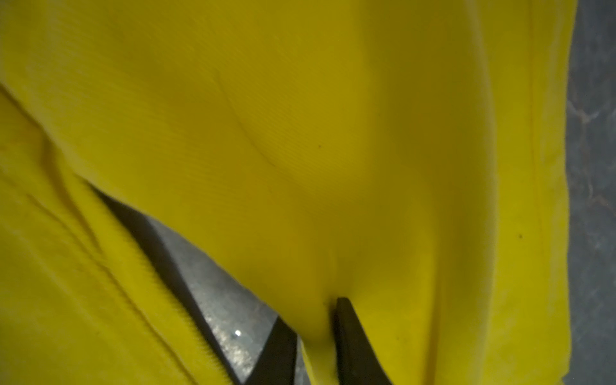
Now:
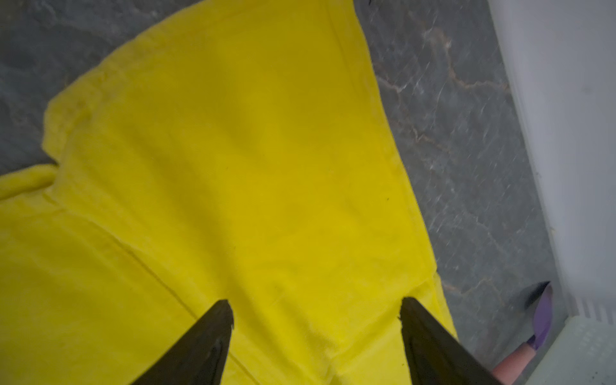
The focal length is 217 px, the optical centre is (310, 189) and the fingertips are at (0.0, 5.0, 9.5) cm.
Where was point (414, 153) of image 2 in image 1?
[580, 222]
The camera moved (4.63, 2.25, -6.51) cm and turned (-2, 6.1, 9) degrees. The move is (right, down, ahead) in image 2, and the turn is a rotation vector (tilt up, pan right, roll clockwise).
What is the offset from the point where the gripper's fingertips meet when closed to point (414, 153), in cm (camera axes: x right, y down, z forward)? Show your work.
In image 1: (580, 222)
Lens distortion: small
Without the rotation = (580, 222) rotated by (2, -6.1, -9) degrees = (529, 175)
Disparity in x = 529 - 414 = 115 px
Pixels from centre = 529 - 310 = 219 px
Depth = (focal length · move right - pixels from centre · move ahead) / disparity = (217 · 4.63 - 219 · (-6.51)) / 115 = (1004.71 - (-1425.69)) / 115 = 2430.4 / 115 = 21.1 cm
Right of the camera ≈ 10.2 cm
Down from the camera ≈ -3.3 cm
Offset = (right, down, depth) - fingertips = (10.2, -3.3, 21.1) - (0.0, 5.0, 9.5) = (10.2, -8.3, 11.6) cm
Between the fingers? no
